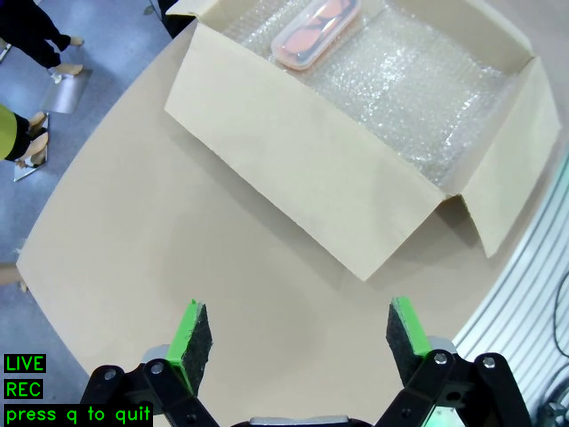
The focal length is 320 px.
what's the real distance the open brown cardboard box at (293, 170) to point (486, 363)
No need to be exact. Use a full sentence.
Measured point to point, the open brown cardboard box at (293, 170) and point (486, 363) are 0.29 metres apart.

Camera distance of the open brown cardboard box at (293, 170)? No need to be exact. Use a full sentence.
The distance between the lens and the open brown cardboard box at (293, 170) is 0.34 metres.

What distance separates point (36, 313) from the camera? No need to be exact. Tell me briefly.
From the lens, point (36, 313) is about 1.40 metres away.

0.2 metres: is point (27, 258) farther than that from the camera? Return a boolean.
True

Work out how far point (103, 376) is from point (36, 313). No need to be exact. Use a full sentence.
In the real scene, point (103, 376) and point (36, 313) are separated by 1.96 metres, point to point.

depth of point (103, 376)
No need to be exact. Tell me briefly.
Along the camera's viewing axis, point (103, 376) is 0.08 metres out.

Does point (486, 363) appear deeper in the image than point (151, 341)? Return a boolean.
False

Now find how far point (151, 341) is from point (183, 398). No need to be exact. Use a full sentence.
The actual distance between point (183, 398) and point (151, 341) is close to 0.38 metres.

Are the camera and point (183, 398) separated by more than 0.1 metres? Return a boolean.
False

